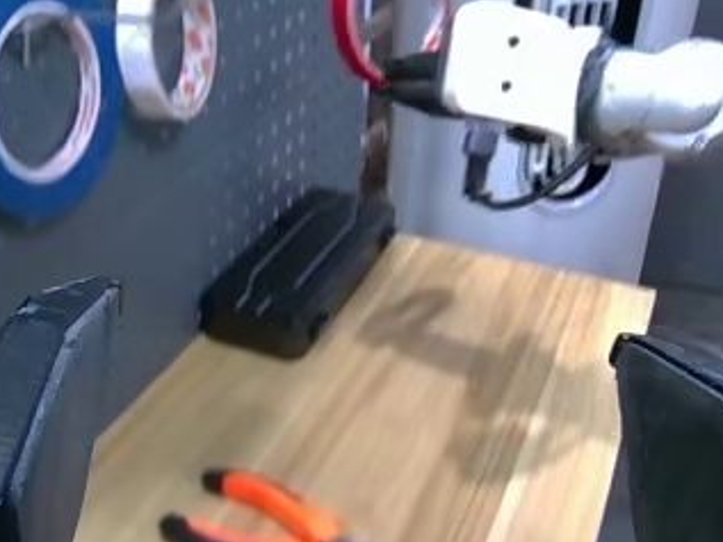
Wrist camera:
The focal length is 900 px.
So how far away from us is point (217, 224) in this picture? Write numbers in words.

fifty-seven centimetres

Distance from camera: which is greater, point (201, 342) or point (655, 386)?

point (201, 342)

How far is point (37, 522) from me, looking through this camera? Write numbers in words.

nine centimetres

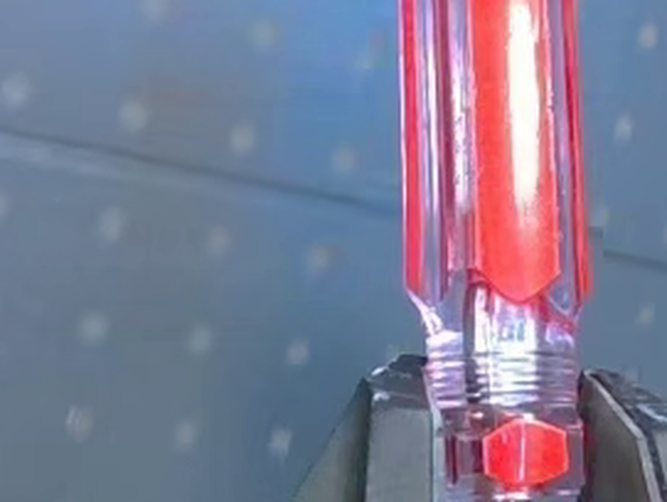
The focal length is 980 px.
So how far away from us is the red-handled screwdriver near (495, 72) in this picture? Write numbers in words.

twelve centimetres

How far is point (473, 183) from me, looking through this camera? Write numbers in words.

twelve centimetres

